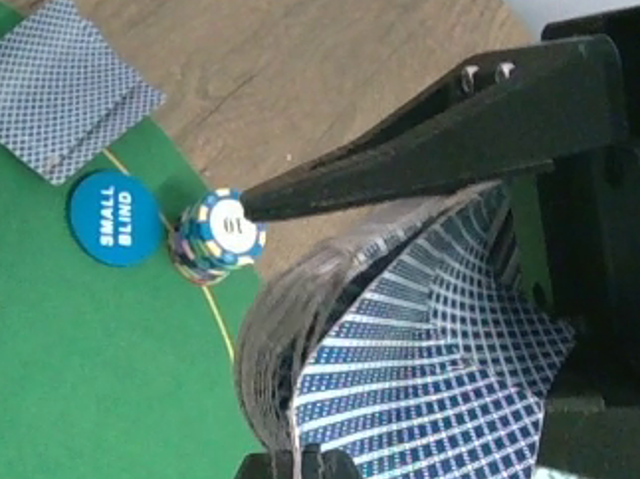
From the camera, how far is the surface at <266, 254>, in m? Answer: around 0.443 metres
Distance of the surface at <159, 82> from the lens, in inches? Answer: around 16.8 inches
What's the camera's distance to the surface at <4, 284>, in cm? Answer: around 33.6 centimetres
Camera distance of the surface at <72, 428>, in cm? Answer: around 33.8 centimetres
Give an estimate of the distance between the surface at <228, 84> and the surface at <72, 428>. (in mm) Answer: around 222 millimetres
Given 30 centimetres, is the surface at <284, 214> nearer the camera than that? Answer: yes
